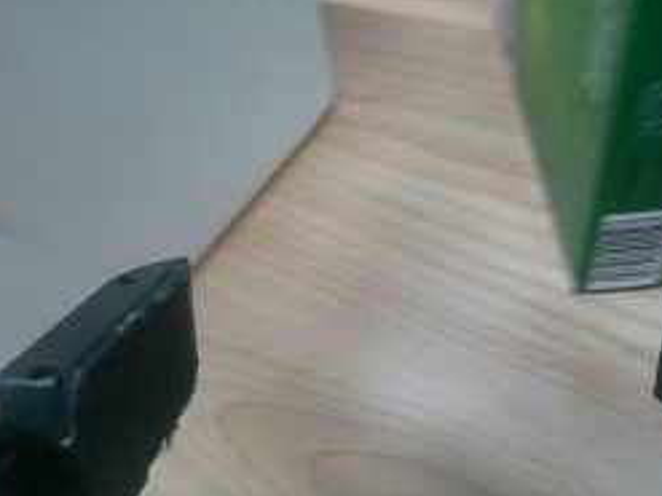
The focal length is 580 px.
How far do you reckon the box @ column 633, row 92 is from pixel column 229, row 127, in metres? 0.113 metres.
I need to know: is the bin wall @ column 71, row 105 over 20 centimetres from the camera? No.
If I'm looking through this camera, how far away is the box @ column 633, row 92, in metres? 0.107 metres.
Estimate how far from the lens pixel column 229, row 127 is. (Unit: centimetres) 17.8 centimetres.
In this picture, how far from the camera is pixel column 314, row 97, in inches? 8.4 inches.
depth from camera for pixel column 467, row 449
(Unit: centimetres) 13.8 centimetres.
